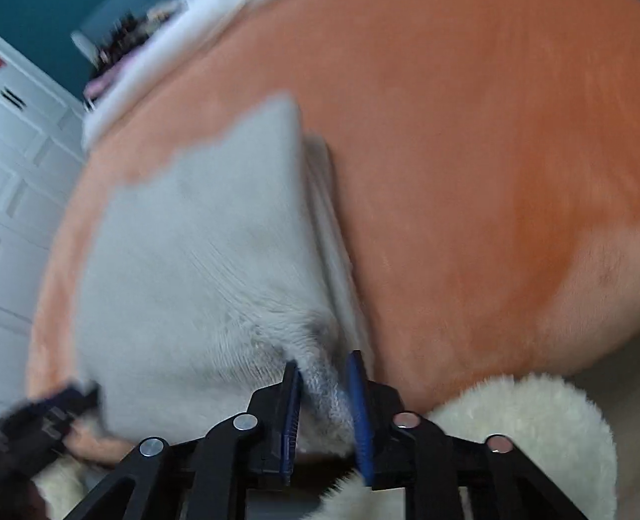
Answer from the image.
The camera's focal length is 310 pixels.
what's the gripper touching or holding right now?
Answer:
it has the edge of a folded grey cloth between its jaws.
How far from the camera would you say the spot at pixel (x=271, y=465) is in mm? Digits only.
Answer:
63
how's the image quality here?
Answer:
a bit soft and blurry
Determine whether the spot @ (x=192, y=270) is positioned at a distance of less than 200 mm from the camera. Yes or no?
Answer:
Yes.
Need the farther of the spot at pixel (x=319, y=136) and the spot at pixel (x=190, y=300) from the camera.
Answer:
spot at pixel (x=319, y=136)
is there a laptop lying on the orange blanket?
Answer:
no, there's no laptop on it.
